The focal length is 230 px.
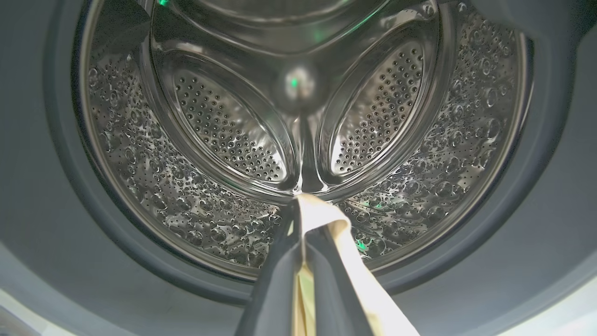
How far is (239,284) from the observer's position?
8.33 inches

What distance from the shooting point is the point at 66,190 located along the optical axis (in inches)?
5.44

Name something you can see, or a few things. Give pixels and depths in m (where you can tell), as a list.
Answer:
- cream-yellow garment (368, 290)
- steel drum (224, 135)
- grey gasket (60, 186): 0.134 m

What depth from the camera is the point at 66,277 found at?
12.3 cm

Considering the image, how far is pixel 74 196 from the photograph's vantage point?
14.5 cm

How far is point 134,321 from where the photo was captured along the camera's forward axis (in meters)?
0.144

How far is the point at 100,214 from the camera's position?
0.164m

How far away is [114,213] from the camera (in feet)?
0.577

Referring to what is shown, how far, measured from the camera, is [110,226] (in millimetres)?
170
